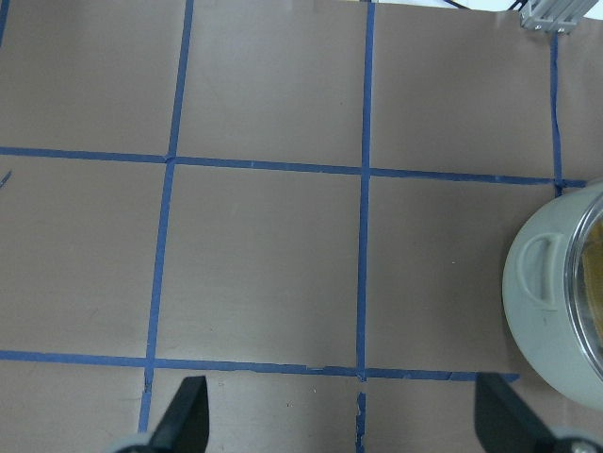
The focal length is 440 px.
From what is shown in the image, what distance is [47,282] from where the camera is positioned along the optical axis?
503 mm

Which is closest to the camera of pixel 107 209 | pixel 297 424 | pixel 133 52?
pixel 297 424

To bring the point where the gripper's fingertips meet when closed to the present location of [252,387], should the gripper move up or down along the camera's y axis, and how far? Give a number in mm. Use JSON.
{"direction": "down", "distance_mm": 121}

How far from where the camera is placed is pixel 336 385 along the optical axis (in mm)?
495

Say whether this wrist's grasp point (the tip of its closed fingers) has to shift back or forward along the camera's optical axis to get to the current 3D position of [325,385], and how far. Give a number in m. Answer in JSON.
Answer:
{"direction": "forward", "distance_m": 0.335}

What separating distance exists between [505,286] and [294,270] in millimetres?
238

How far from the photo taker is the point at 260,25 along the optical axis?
570 mm

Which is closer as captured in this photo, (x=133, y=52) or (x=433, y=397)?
(x=433, y=397)

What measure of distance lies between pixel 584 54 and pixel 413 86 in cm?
24.0

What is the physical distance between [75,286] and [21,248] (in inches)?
3.14

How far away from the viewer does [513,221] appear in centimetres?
53.6

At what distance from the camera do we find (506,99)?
564 mm

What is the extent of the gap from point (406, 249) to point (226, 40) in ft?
1.152

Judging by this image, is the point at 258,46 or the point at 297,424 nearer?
the point at 297,424

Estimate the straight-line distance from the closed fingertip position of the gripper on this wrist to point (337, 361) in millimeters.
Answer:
354

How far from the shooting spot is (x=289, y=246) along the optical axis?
1.709 ft

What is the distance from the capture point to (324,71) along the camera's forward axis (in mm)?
562

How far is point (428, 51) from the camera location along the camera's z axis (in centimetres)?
57.2

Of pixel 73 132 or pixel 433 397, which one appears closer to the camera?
pixel 433 397

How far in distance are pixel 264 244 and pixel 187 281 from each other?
0.098 meters

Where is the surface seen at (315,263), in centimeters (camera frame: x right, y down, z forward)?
(1.3, 4.2, 51.9)

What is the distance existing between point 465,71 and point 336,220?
0.262 meters

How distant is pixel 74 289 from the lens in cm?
50.3

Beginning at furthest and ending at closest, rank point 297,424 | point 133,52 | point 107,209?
point 133,52, point 107,209, point 297,424

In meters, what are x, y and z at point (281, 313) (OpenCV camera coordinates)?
(-0.027, 0.099, 0.507)

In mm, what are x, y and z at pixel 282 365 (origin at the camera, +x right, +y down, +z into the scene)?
(-25, 156, 497)

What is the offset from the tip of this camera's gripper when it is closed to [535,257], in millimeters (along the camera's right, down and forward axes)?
(211, -30, 260)
